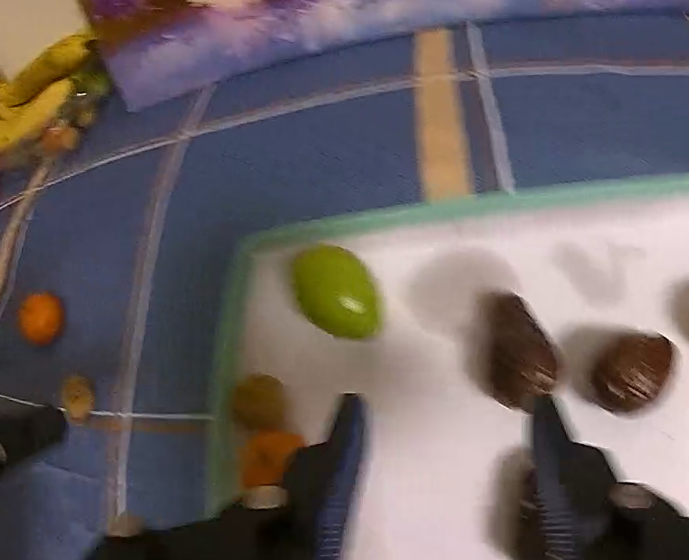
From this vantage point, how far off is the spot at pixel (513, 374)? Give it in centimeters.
Around 18.6 centimeters
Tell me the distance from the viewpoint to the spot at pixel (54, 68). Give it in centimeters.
Around 40.4 centimeters
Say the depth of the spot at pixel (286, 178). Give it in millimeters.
Around 314 millimeters
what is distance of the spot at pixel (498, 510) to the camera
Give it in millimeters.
Around 187 millimeters
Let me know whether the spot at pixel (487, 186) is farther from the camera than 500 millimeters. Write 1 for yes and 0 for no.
0
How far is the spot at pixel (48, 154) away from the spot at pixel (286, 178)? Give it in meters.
Around 0.366 meters
